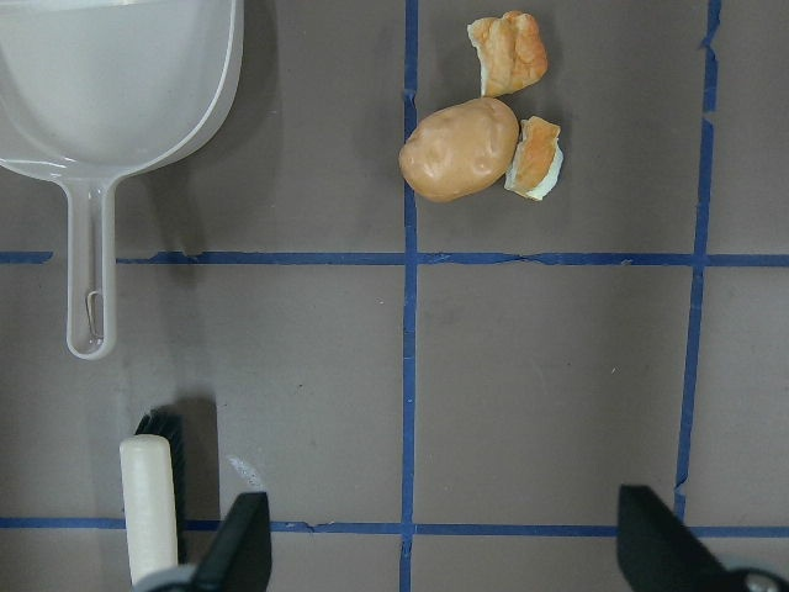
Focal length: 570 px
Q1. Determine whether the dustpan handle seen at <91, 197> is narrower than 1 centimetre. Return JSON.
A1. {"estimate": false}

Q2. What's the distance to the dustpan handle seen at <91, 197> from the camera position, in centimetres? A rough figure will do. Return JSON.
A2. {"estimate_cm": 41}

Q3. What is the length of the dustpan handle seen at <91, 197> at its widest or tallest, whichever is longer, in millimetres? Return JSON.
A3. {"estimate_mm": 127}

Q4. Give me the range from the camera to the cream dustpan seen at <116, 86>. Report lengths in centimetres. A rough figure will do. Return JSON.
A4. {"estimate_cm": 46}

